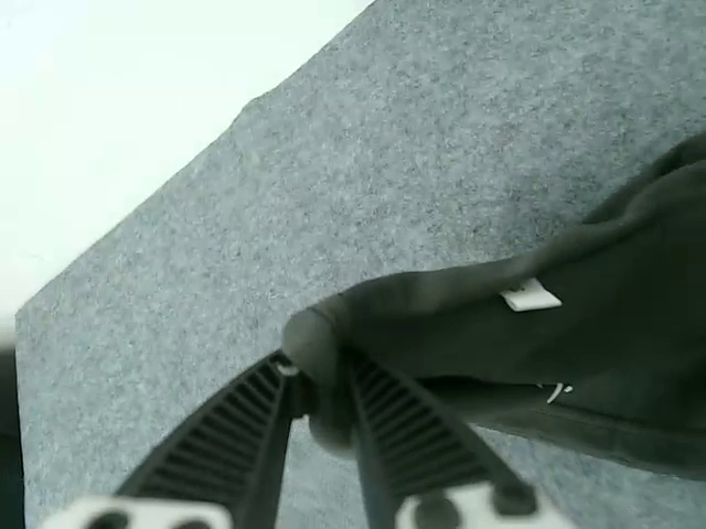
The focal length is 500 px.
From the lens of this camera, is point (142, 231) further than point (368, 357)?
Yes

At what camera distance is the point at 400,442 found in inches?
3.63

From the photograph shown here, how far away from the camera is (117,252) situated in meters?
0.490

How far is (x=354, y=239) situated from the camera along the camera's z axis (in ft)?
1.146

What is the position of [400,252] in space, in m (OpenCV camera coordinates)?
(0.033, -0.008, 0.328)

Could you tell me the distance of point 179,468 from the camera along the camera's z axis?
0.085 metres

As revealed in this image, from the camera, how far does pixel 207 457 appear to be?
0.289 feet

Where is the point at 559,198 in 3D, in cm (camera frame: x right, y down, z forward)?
(11.9, -3.8, 28.4)

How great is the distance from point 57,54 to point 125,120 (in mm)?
69

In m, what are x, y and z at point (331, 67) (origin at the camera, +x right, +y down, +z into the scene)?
(-0.016, -0.161, 0.405)

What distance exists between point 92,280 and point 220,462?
0.475 meters

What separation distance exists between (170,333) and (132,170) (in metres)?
0.159

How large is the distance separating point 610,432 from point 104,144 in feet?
1.413

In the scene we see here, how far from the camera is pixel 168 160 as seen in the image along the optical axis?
18.28 inches

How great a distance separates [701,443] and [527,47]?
24.3 centimetres

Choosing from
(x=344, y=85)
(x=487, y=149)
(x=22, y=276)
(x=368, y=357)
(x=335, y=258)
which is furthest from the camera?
(x=22, y=276)

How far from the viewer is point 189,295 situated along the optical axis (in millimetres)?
422

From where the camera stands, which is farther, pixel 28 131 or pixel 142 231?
pixel 142 231

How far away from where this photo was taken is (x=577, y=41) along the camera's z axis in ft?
0.996

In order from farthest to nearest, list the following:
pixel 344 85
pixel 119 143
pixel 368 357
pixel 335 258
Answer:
pixel 119 143, pixel 344 85, pixel 335 258, pixel 368 357

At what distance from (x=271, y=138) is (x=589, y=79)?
0.241 meters

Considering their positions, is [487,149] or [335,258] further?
[335,258]

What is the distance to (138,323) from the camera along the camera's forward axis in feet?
1.462
